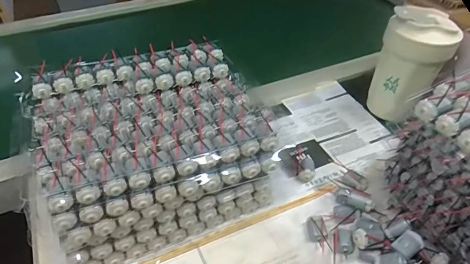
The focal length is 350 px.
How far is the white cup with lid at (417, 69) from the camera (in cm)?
50.3
